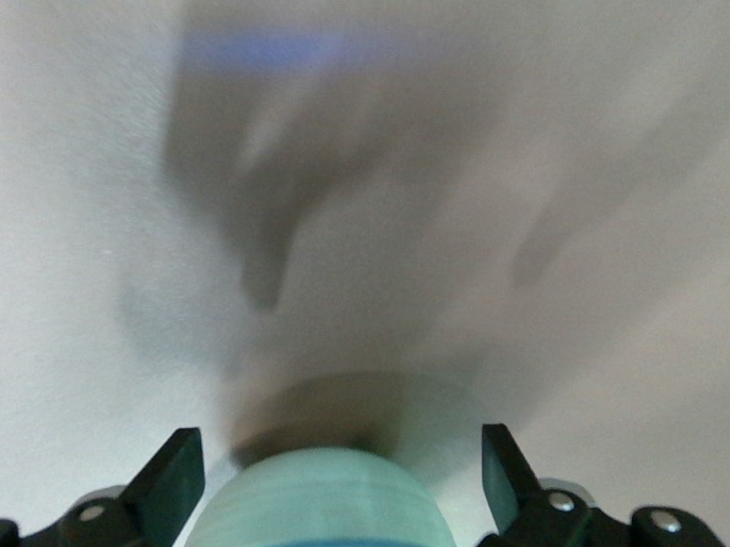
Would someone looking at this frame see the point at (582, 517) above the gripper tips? no
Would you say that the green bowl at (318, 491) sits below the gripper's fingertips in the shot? yes
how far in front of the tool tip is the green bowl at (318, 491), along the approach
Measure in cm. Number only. 2.3
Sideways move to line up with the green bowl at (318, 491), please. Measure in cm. left: 1.2
